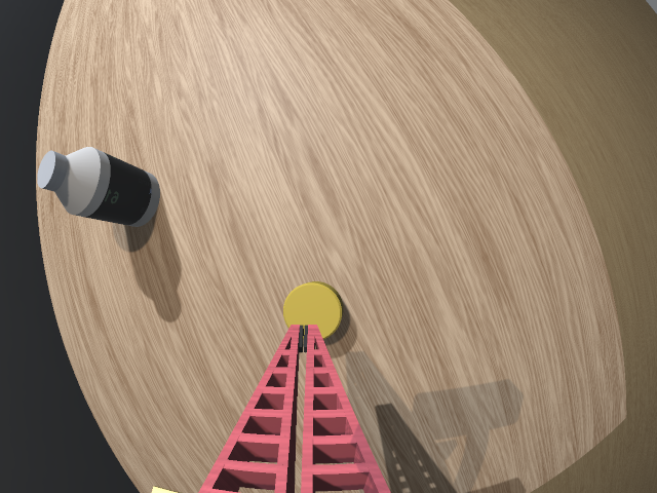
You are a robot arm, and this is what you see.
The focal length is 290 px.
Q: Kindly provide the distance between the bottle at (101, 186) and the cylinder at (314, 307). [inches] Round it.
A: 8 in.
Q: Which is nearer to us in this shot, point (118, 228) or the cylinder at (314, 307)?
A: The cylinder at (314, 307).
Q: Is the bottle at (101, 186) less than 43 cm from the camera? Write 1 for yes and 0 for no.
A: 1
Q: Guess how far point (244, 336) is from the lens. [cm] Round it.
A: 25 cm.
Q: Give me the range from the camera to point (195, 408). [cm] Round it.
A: 25 cm.
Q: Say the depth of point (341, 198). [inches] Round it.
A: 10 in.
